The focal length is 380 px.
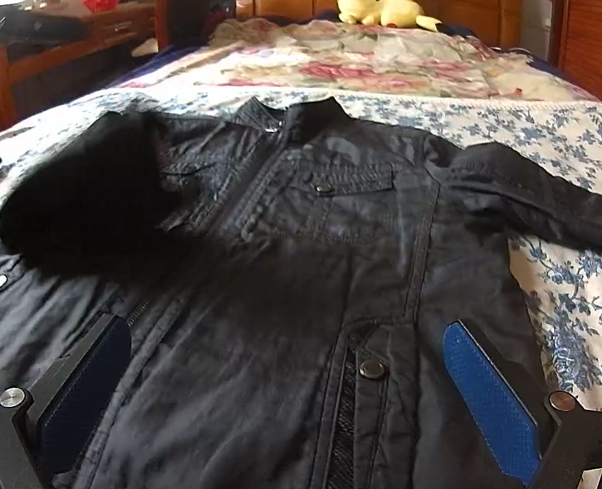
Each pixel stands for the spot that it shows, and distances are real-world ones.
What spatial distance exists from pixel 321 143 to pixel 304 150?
37mm

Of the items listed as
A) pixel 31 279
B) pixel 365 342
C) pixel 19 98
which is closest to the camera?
pixel 365 342

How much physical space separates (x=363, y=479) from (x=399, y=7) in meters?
1.755

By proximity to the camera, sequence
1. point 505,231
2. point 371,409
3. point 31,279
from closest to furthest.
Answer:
point 371,409 → point 31,279 → point 505,231

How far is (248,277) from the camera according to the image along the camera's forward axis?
0.279 m

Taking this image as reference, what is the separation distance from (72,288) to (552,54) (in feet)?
5.913

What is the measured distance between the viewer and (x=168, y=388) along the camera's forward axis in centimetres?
18.6

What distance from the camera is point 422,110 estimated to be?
2.158 ft

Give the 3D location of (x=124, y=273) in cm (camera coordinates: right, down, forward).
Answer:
(-13.7, 2.5, 27.2)

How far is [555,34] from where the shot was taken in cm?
115.9

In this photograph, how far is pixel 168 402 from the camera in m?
0.178

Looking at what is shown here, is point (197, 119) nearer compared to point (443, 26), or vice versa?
point (197, 119)

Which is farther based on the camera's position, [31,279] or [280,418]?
[31,279]

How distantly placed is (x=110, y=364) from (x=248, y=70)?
1.053m

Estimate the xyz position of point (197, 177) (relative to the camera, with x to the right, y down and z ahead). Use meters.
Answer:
(-0.125, -0.080, 0.439)

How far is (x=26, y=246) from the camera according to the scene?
283mm

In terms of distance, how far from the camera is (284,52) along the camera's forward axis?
120.2 centimetres

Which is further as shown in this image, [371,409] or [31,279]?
[31,279]

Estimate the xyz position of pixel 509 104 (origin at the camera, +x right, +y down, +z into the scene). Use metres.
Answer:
(0.432, -0.276, 0.651)

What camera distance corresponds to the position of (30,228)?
0.881 ft

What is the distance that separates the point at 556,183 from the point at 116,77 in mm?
1579

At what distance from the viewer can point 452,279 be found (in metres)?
0.271

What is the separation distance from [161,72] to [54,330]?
1.039 m
